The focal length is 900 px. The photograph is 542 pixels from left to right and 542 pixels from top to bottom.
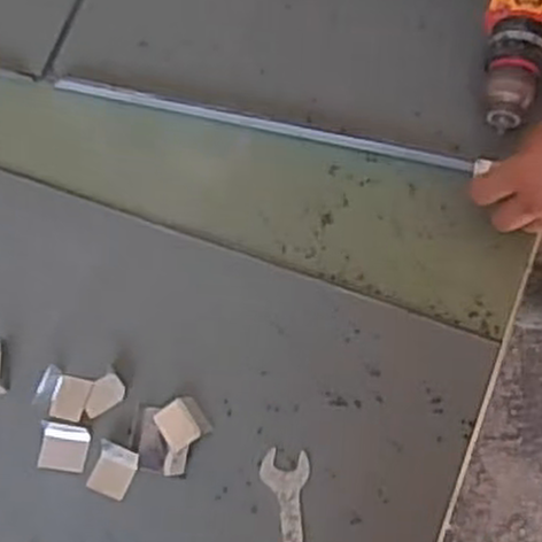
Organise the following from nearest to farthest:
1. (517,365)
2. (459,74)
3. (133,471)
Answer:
(133,471)
(459,74)
(517,365)

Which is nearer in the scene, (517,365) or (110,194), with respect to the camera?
(110,194)

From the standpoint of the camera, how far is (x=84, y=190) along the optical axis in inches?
29.04

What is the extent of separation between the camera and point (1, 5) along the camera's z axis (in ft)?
2.74

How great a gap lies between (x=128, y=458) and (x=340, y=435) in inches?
5.95

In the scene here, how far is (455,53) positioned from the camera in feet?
2.60

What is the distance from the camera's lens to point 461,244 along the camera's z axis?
709mm

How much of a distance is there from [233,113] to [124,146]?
95 mm

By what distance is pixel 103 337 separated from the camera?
67.5cm

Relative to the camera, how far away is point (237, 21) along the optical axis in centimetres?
82.3

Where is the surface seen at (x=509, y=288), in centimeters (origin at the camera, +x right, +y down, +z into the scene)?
(18.5, 1.4, 69.1)

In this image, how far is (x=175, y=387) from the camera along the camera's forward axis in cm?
65.0

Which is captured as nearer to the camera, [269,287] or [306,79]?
[269,287]

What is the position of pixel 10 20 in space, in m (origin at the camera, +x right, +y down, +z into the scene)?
(-0.229, -0.219, 0.826)

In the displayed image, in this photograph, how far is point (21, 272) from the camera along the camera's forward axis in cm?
70.7

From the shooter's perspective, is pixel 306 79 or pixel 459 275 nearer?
pixel 459 275

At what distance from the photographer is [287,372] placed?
656mm

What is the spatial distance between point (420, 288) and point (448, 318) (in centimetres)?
3.3

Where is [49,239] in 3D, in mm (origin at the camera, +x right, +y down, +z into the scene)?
(-174, -24, 719)

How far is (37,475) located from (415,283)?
31.6cm

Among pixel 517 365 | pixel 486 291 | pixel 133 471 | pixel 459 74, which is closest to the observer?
pixel 133 471

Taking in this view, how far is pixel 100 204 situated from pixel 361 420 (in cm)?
27.2

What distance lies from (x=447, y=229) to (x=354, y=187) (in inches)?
3.31
